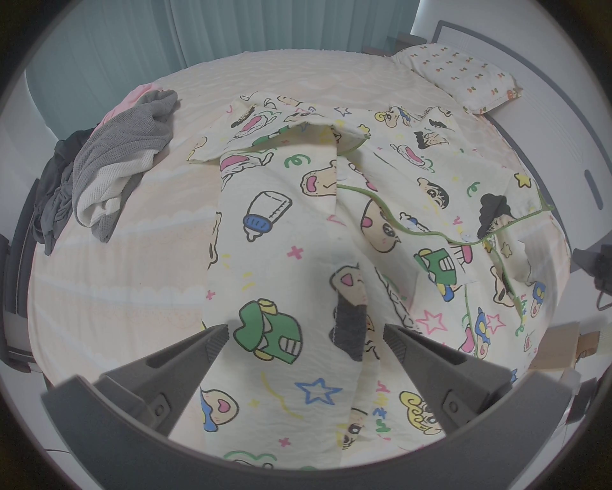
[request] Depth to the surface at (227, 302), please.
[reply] 4.0 inches.
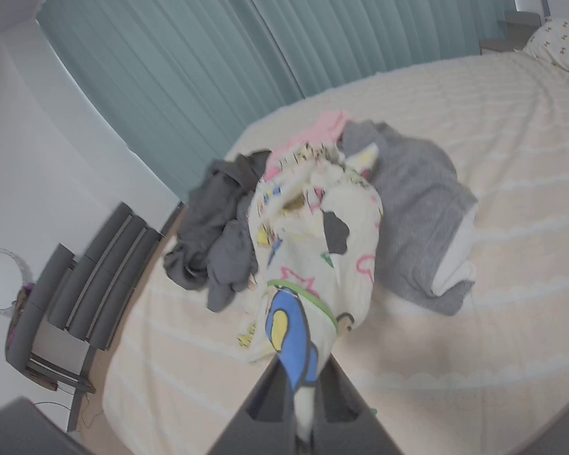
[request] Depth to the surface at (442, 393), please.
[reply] 4.4 inches.
